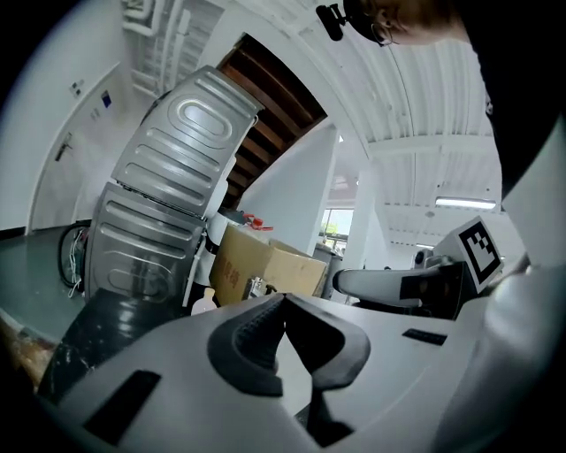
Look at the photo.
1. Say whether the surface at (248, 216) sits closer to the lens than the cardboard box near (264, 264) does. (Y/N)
N
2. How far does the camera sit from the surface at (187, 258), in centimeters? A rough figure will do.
55 cm
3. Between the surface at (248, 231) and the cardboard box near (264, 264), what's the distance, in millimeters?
273 mm
